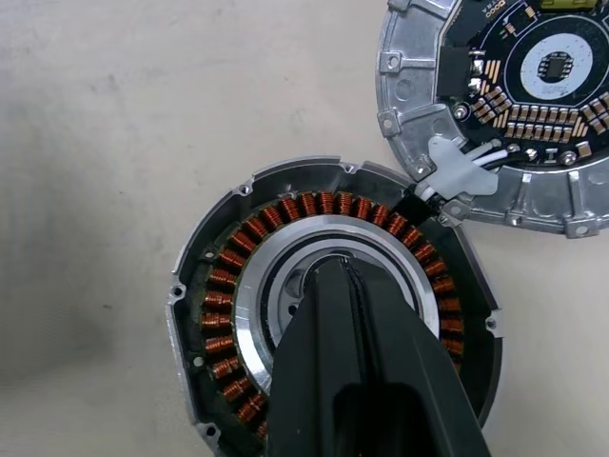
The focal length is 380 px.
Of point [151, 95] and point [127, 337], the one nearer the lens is point [127, 337].
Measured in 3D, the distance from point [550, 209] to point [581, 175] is 1.2 centimeters.
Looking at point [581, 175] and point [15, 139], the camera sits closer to point [581, 175].
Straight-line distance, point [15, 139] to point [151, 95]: 4.8 centimeters.
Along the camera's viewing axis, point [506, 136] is 11.0 centimeters out.
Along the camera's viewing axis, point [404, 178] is 12.1 centimeters out.
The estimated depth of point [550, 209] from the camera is 11.0 centimeters.
